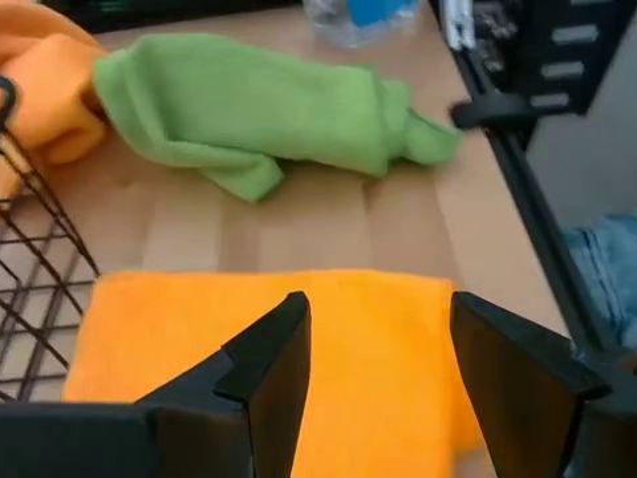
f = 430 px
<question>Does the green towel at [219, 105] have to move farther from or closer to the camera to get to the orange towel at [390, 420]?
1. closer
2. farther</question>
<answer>1. closer</answer>
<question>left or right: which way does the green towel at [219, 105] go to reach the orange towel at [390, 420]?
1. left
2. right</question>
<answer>2. right</answer>
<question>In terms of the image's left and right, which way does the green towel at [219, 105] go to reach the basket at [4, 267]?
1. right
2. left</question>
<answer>2. left</answer>
